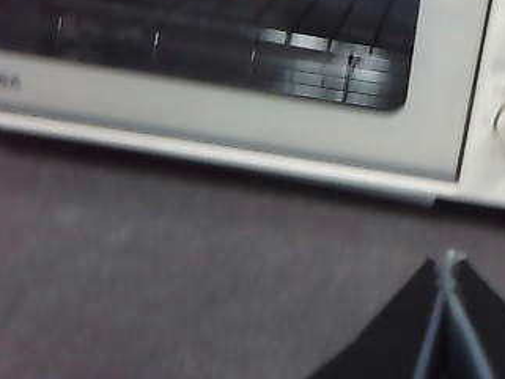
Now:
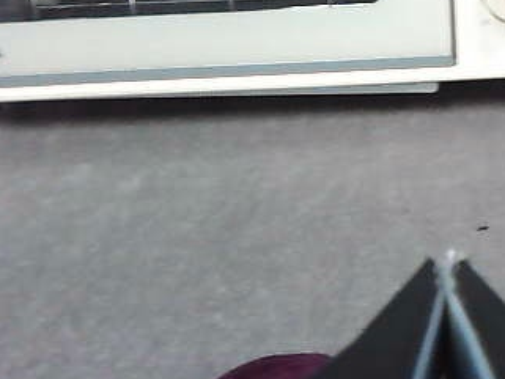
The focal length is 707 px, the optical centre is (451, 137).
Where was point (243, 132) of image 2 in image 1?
[236, 206]
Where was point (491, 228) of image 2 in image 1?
hidden
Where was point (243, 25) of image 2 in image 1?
[263, 107]
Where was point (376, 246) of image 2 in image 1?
hidden
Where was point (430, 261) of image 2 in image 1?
on the gripper
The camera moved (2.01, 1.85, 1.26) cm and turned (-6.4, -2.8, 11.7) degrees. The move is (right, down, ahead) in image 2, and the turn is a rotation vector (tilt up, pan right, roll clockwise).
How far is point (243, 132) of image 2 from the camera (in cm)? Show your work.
In image 1: (236, 206)
Lens distortion: small
Corrected for the turn = (236, 206) rotated by (6.4, 2.8, -11.7) degrees = (285, 165)
Shift in x = 285 - 243 = 42 px
Pixels from centre = 285 - 451 = -166 px
Depth = (focal length × move right - pixels from centre × move ahead) / shift = (707 × 2.01 - (-166) × 1.26) / 42 = (1421.07 - (-209.16)) / 42 = 1630.23 / 42 = 38.8 cm
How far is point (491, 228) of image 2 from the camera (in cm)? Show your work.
In image 1: hidden, so can't triangulate
Depth by eye ≈ 32.0 cm
